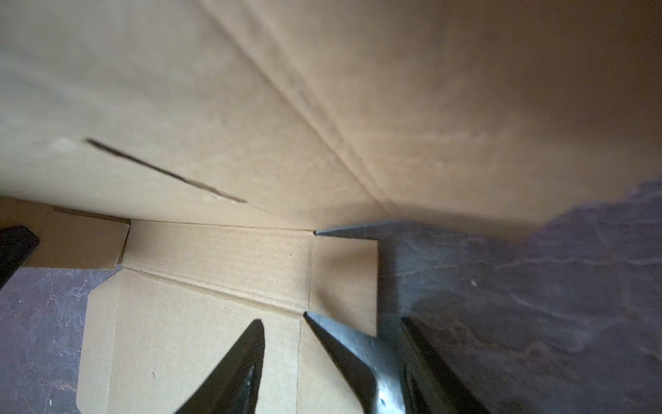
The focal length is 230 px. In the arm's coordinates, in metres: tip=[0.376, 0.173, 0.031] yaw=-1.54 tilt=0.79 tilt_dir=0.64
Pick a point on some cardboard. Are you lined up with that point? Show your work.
Cardboard: pixel (171, 312)
Where the gripper would land if it went straight down: (344, 320)
Error right in the picture ≈ -0.141 m
Error up in the picture ≈ -0.015 m (measured parallel to the ground, though from here the point appears above the landing spot)
Picture right, in the arm's axes = (cos(yaw), sin(yaw)) = (cos(-1.54), sin(-1.54)) = (0.031, -1.000)
Picture up, in the arm's axes = (-sin(yaw), cos(yaw)) = (1.000, 0.031)
Move = error right * picture right + error up * picture up = -0.141 * (0.031, -1.000) + (-0.015) * (1.000, 0.031) = (-0.019, 0.141) m
Goal = tip + move = (0.376, 0.173) + (-0.019, 0.141) = (0.357, 0.314) m
Distance to move = sqrt((-0.019)^2 + 0.141^2) = 0.142 m
Lined up (within 0.02 m)? 0.142 >= 0.02, so no
